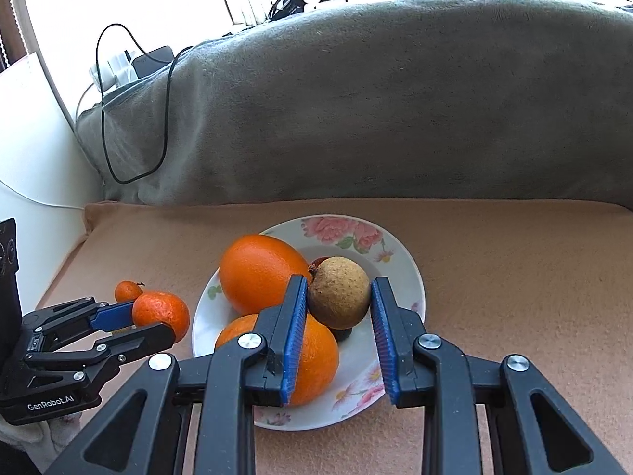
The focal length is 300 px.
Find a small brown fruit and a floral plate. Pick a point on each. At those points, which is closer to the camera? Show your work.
Small brown fruit: pixel (340, 289), depth ≈ 11.0 cm
Floral plate: pixel (361, 241), depth ≈ 23.8 cm
Depths: 11.0 < 23.8
Closer: small brown fruit
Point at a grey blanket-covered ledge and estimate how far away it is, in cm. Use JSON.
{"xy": [466, 95], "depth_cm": 18.5}
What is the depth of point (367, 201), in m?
0.29
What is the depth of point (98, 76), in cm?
28.5
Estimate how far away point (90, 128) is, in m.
0.36
